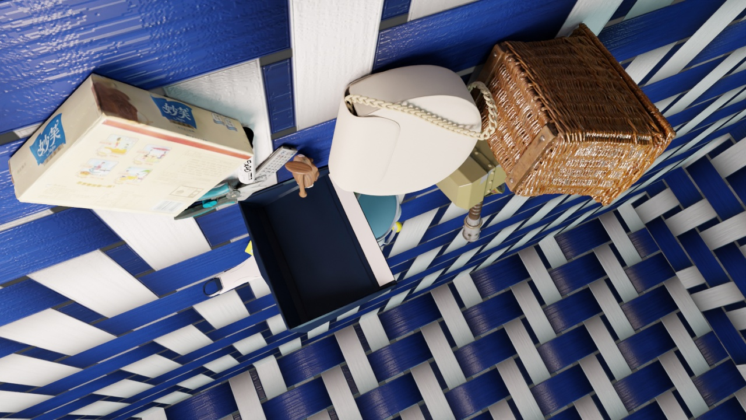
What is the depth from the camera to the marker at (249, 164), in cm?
73.4
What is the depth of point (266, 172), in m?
0.81
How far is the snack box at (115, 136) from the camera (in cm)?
60.4
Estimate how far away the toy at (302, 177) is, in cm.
82.7
